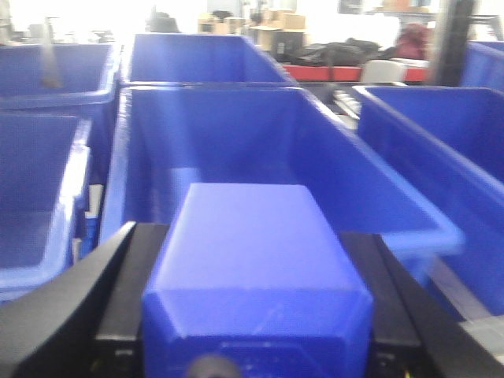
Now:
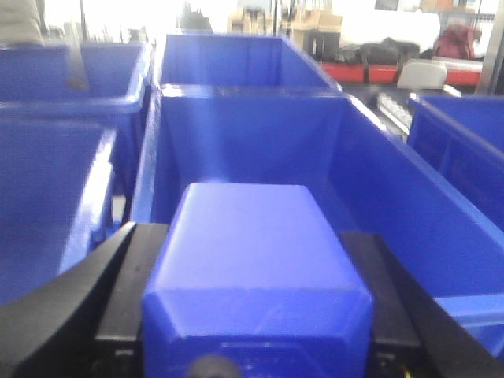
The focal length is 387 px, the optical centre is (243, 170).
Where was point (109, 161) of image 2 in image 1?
[87, 146]
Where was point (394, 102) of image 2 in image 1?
[349, 96]
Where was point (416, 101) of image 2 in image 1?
[360, 91]
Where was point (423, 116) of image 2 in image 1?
[366, 104]
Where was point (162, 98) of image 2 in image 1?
[133, 91]
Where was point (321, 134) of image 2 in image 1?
[280, 123]
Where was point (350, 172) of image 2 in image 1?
[305, 156]
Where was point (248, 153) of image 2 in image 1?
[214, 142]
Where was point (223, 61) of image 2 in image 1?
[190, 58]
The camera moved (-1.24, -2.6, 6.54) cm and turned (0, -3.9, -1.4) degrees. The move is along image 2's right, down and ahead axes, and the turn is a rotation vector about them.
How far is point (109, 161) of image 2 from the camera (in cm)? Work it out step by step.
Same point in image 1: (87, 146)
Lens distortion: small
Without the rotation = (87, 146) rotated by (0, 3.9, 1.4) degrees = (117, 143)
Shift in y = 143 - 161 = -18 px
Pixels from centre = 143 - 170 = -27 px
Depth = (focal length · move down - pixels from centre · move ahead) / shift = (387 · (-2.6) - (-27) · 6.54) / (-18) = (-1006.2 - (-176.58)) / (-18) = -829.62 / (-18) = 46.1 cm
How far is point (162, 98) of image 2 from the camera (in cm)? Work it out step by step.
Same point in image 1: (133, 91)
Lens distortion: small
Without the rotation = (133, 91) rotated by (0, 3.9, 1.4) degrees = (163, 90)
Shift in y = 90 - 98 = -8 px, too small to triangulate
Depth ≈ 63.9 cm
